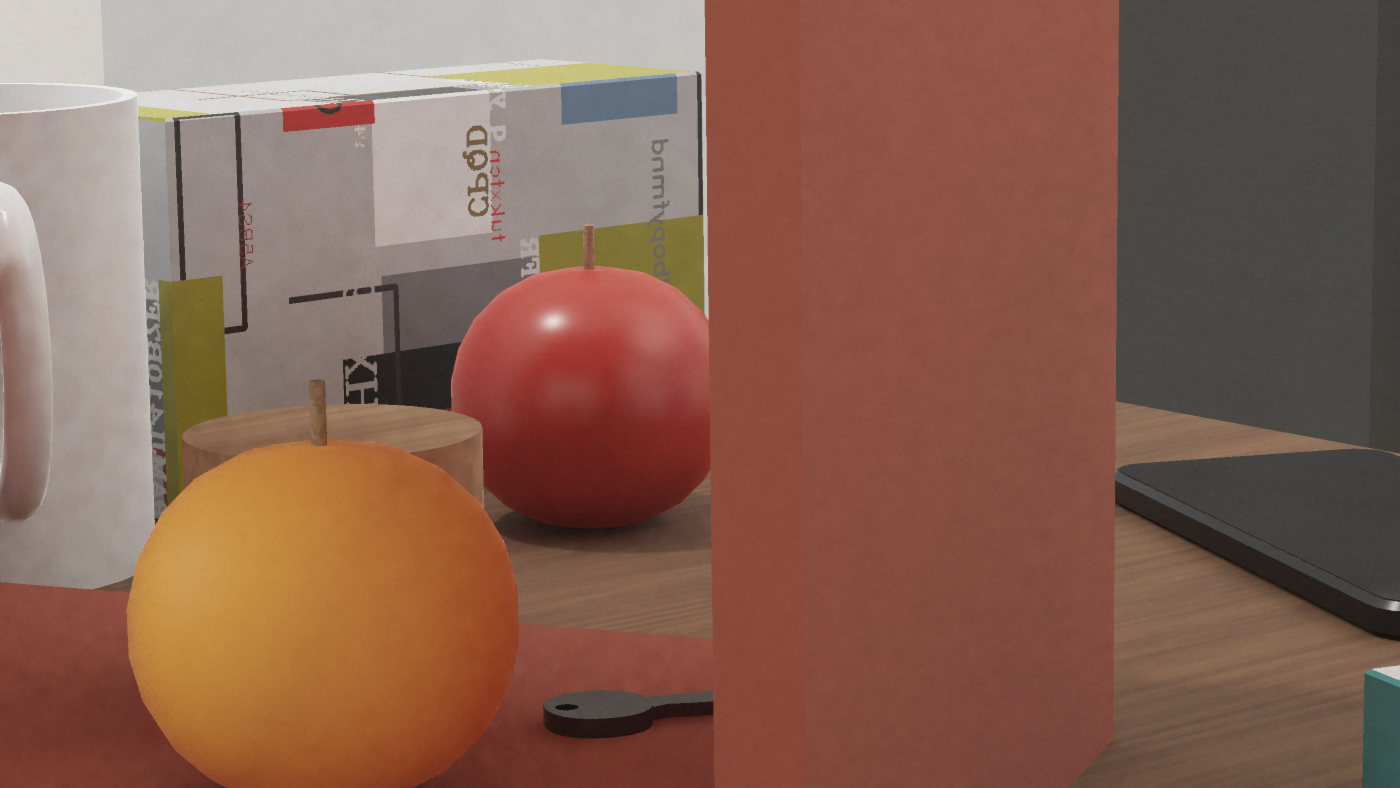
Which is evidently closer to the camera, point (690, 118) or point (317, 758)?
point (317, 758)

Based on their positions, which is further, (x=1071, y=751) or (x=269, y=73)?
(x=269, y=73)

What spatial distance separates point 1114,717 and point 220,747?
188 mm

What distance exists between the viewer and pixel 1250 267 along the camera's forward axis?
8.238 feet

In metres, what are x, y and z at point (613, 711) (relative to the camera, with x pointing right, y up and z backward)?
(-0.015, -0.054, -0.585)

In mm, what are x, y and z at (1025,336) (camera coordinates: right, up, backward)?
(52, 9, -554)

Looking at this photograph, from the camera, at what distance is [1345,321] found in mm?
2445

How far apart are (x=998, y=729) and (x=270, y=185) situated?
0.323m

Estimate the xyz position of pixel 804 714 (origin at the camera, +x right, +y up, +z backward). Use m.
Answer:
(0.014, -0.043, -0.459)

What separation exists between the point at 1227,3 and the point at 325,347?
1750 mm

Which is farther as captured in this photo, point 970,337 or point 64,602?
point 64,602

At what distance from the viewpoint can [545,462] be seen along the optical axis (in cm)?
77.9

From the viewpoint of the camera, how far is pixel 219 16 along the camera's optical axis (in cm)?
370.9

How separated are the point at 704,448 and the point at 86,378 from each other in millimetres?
142

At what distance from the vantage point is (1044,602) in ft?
1.882

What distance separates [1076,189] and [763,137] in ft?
0.471

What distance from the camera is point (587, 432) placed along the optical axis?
775 millimetres

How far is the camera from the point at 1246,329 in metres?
2.521

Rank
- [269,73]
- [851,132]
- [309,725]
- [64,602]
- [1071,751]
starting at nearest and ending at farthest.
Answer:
[851,132], [309,725], [1071,751], [64,602], [269,73]

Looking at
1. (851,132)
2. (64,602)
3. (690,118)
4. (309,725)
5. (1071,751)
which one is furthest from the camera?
(690,118)

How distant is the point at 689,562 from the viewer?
0.770 m

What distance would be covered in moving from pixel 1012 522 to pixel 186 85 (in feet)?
10.522

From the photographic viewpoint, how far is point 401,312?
0.849 meters
